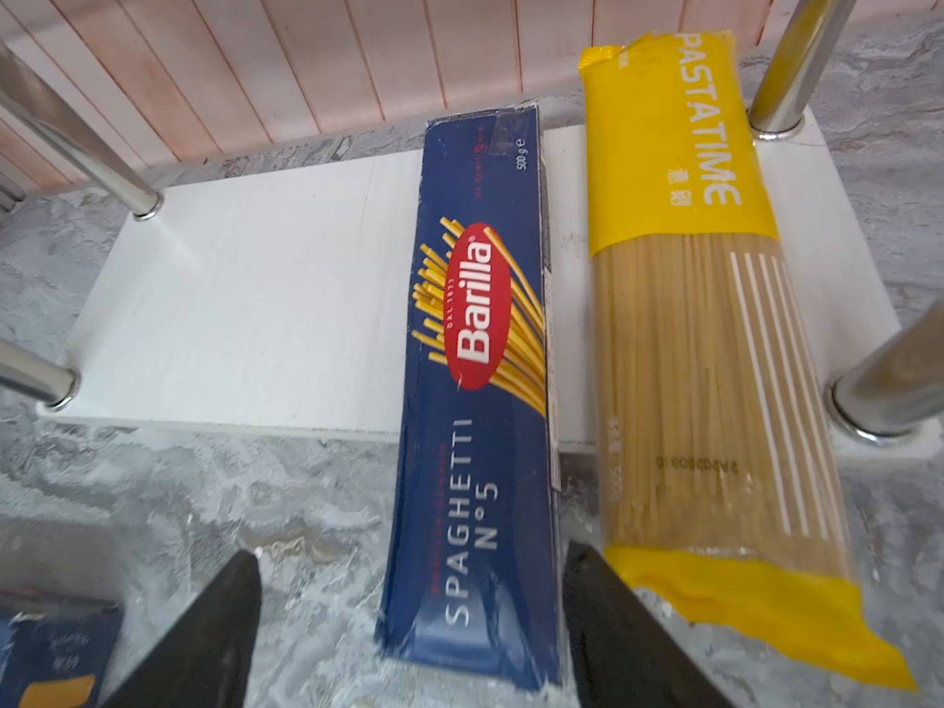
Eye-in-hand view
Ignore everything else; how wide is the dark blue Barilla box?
About 6.7 centimetres

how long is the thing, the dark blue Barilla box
About 27.1 centimetres

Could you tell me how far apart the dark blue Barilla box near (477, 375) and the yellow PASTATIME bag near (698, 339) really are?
About 9.5 centimetres

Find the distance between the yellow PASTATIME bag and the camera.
About 19.3 centimetres

